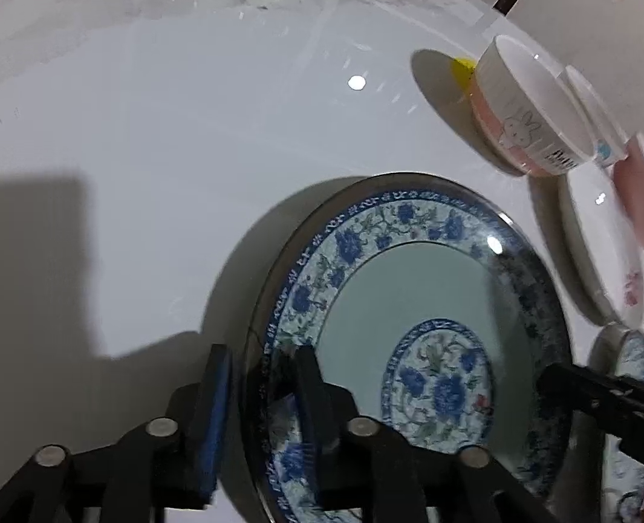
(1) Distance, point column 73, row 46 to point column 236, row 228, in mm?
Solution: 147 mm
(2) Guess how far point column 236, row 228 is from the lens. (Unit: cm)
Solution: 15.0 cm
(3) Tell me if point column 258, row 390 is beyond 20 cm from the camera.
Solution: No
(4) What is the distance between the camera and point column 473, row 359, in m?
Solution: 0.173 m
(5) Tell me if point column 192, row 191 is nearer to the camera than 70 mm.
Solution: No
